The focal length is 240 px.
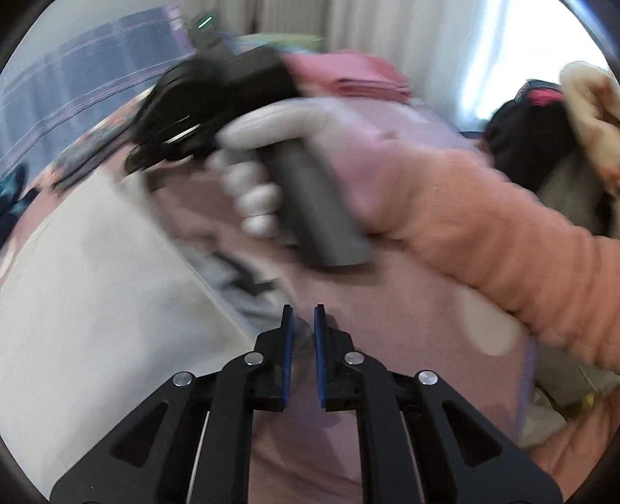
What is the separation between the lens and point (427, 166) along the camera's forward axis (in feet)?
0.40

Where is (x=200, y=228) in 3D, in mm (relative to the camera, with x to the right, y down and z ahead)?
(-72, -16, 149)

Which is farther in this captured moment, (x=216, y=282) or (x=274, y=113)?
(x=216, y=282)

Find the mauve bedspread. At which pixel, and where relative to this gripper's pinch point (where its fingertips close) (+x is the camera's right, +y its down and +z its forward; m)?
[387,310], offset (0.046, -0.001, -0.002)

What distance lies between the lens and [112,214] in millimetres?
138

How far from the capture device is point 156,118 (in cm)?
9.6

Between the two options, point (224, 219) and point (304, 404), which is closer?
point (304, 404)

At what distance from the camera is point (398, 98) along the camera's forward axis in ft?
1.03

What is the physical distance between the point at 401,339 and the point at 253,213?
0.11 metres

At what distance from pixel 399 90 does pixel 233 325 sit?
413mm

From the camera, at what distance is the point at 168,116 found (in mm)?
97

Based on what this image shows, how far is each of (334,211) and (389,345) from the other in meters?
0.08

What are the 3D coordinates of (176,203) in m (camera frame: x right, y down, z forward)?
(-0.098, -0.037, 0.159)

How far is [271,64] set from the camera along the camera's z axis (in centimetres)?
8.6

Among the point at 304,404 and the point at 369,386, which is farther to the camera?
the point at 304,404

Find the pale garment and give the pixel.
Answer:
(97, 291)

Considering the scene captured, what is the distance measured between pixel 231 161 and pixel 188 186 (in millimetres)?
68

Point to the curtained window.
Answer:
[445, 50]

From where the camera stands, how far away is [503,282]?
11.8 cm

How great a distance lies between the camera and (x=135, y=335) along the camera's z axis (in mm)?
97
